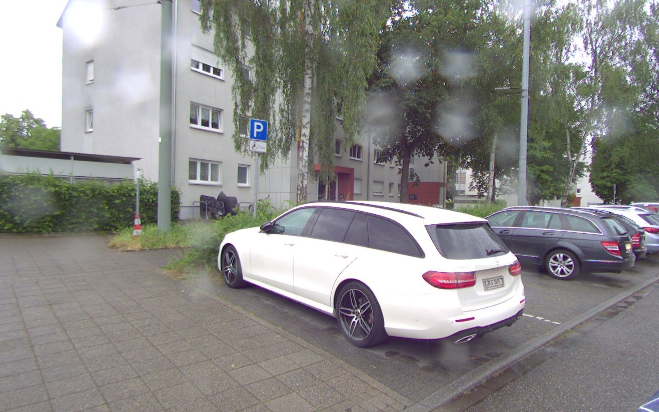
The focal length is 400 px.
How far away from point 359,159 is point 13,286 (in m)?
27.9

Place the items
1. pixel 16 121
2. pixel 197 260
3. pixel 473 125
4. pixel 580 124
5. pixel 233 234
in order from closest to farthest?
pixel 233 234 < pixel 197 260 < pixel 473 125 < pixel 580 124 < pixel 16 121

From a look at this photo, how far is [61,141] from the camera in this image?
24.4 metres

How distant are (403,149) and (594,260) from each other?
18482 mm

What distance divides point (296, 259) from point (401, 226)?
5.09 feet

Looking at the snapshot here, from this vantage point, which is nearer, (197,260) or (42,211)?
(197,260)

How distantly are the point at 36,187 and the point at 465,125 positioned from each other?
2066cm

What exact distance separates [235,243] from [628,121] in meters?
34.7

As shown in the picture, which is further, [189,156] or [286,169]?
[286,169]

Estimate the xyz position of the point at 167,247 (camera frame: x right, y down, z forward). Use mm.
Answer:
(-3898, 954, 9644)

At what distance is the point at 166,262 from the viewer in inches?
284

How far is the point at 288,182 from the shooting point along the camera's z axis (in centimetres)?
2192

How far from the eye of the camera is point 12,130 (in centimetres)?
6397

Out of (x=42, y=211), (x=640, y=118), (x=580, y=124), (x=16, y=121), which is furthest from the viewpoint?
(x=16, y=121)

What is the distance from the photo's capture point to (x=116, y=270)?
708cm

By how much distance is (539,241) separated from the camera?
864cm

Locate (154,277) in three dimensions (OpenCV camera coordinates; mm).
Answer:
(-2934, 1149, 6719)

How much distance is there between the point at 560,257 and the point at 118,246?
32.6 ft

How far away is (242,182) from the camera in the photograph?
881 inches

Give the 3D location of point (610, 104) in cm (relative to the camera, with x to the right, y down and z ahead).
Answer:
(1806, -628, 2566)

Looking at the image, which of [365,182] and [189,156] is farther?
[365,182]

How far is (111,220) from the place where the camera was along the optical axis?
1257 centimetres

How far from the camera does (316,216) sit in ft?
16.7
